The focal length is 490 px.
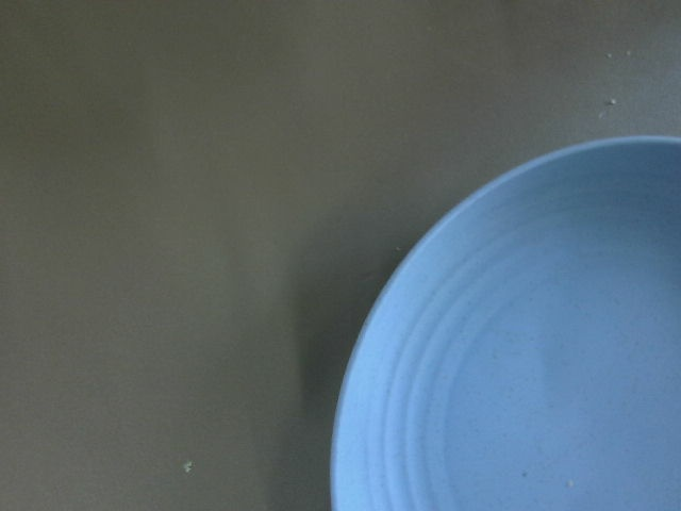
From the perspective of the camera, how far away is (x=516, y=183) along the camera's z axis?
0.569 feet

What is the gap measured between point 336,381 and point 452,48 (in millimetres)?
140

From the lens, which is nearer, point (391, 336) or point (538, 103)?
point (391, 336)

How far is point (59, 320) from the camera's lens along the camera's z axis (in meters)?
0.185

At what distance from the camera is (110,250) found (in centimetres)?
18.7

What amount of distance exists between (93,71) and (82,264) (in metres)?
0.074

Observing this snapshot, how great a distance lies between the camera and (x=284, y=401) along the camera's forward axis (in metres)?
0.191

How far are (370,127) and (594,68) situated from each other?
0.314 ft

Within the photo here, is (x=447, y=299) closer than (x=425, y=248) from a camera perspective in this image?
No

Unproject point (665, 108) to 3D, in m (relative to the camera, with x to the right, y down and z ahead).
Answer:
(0.134, -0.062, 0.204)

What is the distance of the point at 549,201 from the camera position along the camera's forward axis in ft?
0.612

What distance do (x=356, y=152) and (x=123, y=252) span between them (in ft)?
0.319

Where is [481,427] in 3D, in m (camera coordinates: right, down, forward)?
(0.054, 0.066, 0.192)

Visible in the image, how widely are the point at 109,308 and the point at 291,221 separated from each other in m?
0.076

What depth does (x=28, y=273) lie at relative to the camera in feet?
0.607

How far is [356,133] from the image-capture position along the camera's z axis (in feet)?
0.639

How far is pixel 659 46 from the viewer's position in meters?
0.204

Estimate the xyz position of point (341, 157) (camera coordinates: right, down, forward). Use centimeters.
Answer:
(0.0, -4.0, 19.4)

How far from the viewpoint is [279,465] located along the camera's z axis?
0.623ft

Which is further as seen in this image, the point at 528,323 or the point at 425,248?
the point at 528,323

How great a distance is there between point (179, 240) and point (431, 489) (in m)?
0.135
